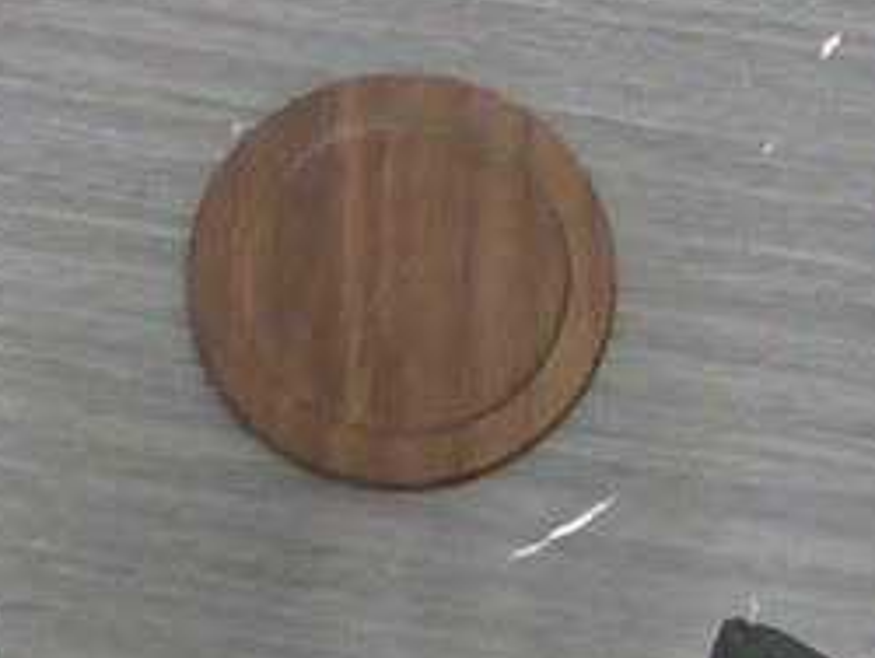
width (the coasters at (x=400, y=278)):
90 mm
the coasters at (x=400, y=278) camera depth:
287 mm
